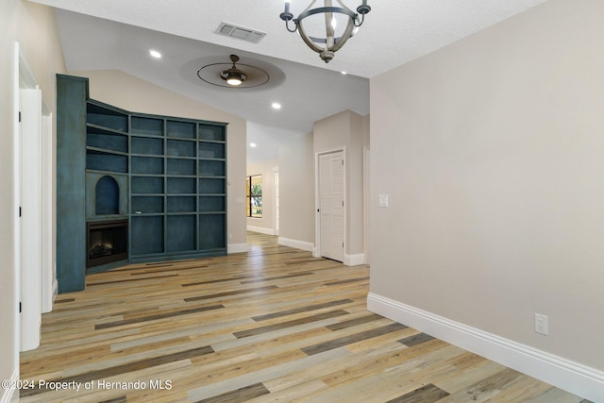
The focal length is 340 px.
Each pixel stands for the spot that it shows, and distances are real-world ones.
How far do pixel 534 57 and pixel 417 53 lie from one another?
940 mm

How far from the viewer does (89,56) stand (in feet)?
17.7

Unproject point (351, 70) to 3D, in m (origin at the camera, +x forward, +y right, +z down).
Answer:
(3.37, 0.49, -1.29)

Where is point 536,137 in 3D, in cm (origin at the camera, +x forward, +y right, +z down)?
(228, 156, -43)

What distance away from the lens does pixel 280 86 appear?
5.62 metres

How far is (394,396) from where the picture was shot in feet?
6.65

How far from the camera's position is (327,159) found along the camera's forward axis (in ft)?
21.7

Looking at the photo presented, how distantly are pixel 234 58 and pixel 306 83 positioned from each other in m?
1.18

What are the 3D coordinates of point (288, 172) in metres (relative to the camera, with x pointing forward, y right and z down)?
(8.55, -0.34, -0.73)

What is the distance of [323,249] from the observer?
268 inches

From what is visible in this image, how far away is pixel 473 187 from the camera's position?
2.67m

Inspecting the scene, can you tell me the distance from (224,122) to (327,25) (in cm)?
597

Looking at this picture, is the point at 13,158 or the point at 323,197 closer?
the point at 13,158

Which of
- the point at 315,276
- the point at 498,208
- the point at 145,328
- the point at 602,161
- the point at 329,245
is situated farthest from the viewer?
the point at 329,245

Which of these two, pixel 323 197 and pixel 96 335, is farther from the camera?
pixel 323 197

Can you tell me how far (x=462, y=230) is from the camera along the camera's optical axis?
2.74 metres

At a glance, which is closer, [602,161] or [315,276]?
[602,161]

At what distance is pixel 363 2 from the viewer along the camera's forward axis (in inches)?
59.3

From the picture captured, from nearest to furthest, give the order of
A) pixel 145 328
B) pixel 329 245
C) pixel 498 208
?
pixel 498 208
pixel 145 328
pixel 329 245

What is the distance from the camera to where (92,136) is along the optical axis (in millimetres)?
5875

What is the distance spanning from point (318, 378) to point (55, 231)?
3597 mm

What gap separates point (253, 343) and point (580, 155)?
2611 millimetres

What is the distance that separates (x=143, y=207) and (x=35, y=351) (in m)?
4.10
